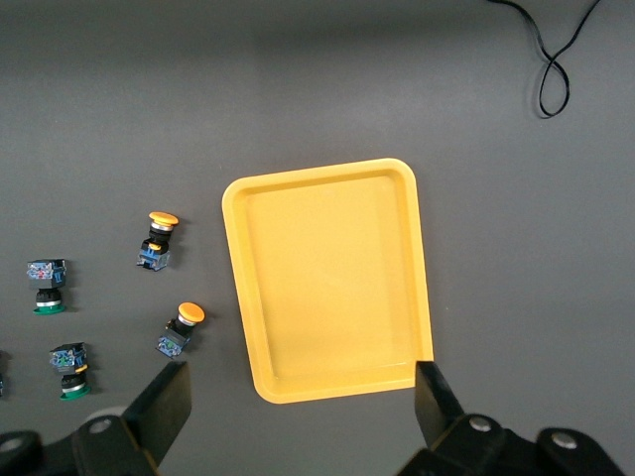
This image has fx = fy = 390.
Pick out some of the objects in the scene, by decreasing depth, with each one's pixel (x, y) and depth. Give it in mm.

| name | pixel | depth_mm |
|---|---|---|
| yellow plastic tray | [327, 262] | 562 |
| small motor with orange cap | [178, 332] | 559 |
| small motor with green cap | [48, 276] | 546 |
| small motor with orange cap | [154, 254] | 533 |

